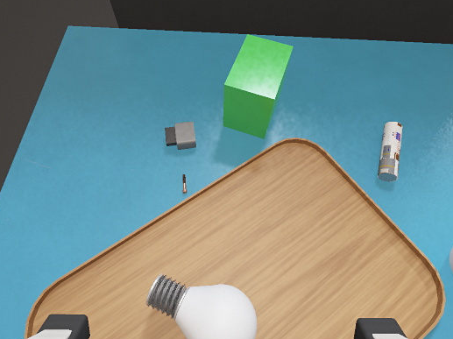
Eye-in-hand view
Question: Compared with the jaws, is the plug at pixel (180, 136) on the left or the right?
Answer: left

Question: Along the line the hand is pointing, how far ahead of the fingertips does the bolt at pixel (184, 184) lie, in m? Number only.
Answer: 0.229

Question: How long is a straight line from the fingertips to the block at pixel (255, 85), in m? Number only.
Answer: 0.239

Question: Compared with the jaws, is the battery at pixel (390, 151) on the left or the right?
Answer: right

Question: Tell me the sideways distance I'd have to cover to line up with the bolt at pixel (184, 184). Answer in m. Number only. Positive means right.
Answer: -0.040

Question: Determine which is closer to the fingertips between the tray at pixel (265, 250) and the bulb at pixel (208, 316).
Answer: bulb

